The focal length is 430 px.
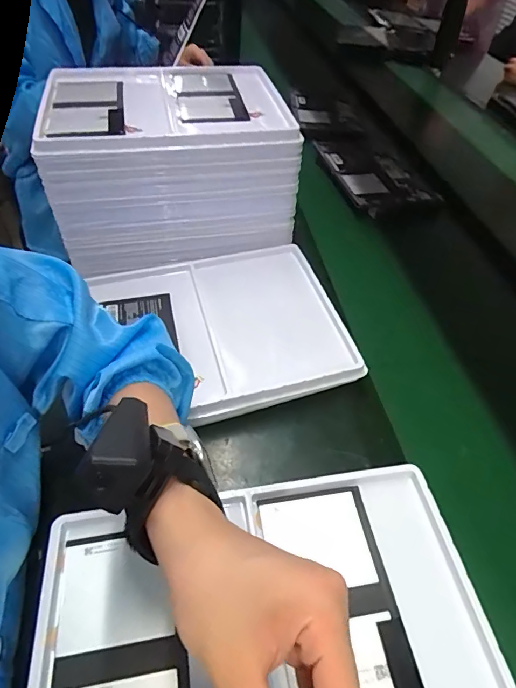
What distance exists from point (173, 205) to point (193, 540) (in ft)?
1.517

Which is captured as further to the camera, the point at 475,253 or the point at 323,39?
the point at 323,39

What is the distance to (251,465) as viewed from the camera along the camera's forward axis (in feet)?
1.464

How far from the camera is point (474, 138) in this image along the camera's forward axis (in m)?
1.071

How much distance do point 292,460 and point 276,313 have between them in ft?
0.630

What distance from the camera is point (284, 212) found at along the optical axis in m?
0.613

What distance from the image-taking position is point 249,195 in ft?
1.912

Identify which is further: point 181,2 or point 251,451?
point 181,2

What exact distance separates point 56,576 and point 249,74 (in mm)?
695

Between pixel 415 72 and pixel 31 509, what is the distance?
1527 mm

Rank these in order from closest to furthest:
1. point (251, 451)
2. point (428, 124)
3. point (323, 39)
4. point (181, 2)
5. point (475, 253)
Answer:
1. point (251, 451)
2. point (475, 253)
3. point (181, 2)
4. point (428, 124)
5. point (323, 39)

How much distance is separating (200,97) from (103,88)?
14.6 centimetres

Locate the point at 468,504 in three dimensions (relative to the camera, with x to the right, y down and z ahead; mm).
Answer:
(223, 170, 455)

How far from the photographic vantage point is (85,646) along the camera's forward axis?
0.994 ft

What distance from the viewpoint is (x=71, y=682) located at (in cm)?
28.9

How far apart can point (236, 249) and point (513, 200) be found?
73.2 cm

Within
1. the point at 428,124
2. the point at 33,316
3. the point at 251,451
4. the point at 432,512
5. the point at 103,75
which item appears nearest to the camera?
the point at 33,316

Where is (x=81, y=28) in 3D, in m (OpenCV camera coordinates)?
(-0.354, -0.632, 0.860)

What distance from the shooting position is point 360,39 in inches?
56.57

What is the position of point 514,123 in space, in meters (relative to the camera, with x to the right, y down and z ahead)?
(0.648, -0.558, 1.085)

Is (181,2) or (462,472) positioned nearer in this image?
(462,472)

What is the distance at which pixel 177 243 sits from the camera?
0.605 metres

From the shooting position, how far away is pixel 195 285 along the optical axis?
0.581 meters
